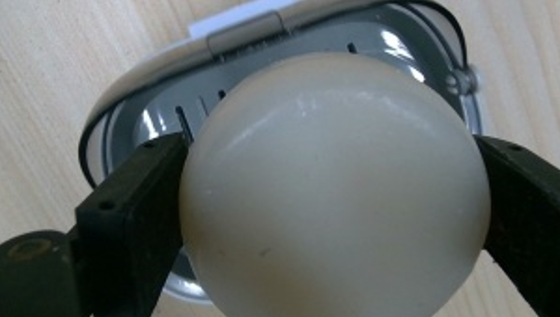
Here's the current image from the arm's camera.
1. Checking: how far is the spot at pixel 217,316 from my camera right now? A rough figure will do.
21 centimetres
2. Is the spot at pixel 112,71 out past 26 centimetres from the camera?
no
3. Between the spot at pixel 62,129 and the spot at pixel 368,19, which is further from where the shot was taken?
the spot at pixel 62,129
